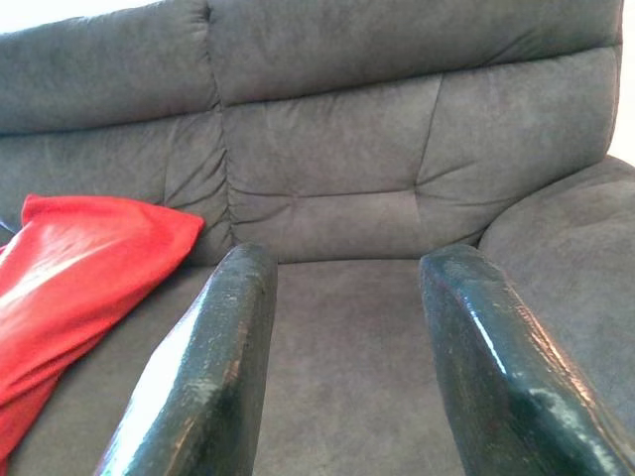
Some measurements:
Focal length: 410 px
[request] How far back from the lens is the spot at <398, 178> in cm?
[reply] 70.6 cm
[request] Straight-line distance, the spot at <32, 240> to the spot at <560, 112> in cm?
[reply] 97.0 cm
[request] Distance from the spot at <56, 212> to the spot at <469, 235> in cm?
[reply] 82.4 cm
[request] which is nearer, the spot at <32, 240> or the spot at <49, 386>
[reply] the spot at <49, 386>
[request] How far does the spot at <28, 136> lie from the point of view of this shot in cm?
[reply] 89.2 cm
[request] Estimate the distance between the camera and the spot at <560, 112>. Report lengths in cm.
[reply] 62.6 cm
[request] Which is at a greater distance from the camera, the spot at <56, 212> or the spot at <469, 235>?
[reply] the spot at <56, 212>
